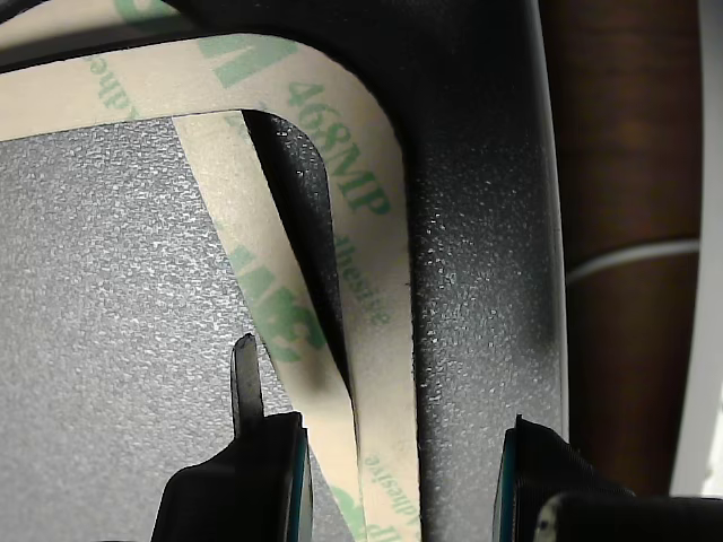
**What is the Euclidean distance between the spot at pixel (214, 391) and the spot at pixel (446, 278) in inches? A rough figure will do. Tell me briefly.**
2 inches or so.

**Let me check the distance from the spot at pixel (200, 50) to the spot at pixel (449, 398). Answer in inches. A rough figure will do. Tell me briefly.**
Around 3 inches.

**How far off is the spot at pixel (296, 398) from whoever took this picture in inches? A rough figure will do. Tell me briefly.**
About 5 inches.

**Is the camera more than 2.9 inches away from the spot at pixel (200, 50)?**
Yes.

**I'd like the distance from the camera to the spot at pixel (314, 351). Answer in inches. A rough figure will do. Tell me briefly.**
Somewhere near 5 inches.

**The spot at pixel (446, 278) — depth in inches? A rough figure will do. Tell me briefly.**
The camera is 5 inches from the spot at pixel (446, 278).

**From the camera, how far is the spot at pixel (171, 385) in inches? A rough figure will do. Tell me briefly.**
The depth is 6 inches.

